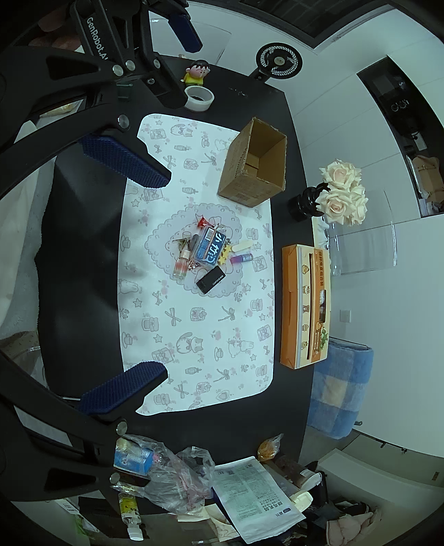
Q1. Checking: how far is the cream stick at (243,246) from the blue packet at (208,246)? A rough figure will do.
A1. 4 inches

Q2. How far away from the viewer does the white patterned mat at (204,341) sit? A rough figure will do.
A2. 19 inches

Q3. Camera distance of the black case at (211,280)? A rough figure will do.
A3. 19 inches

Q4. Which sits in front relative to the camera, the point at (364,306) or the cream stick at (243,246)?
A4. The cream stick at (243,246)

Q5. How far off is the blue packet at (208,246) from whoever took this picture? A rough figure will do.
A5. 18 inches

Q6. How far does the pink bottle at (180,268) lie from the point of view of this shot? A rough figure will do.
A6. 18 inches

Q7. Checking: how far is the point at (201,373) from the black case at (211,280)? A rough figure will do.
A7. 9 inches

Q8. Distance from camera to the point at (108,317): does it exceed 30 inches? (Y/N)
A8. N

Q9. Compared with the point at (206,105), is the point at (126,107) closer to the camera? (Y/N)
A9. Y

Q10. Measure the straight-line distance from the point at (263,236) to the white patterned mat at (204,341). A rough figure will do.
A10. 12 inches

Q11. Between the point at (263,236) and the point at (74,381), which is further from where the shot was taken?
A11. The point at (263,236)

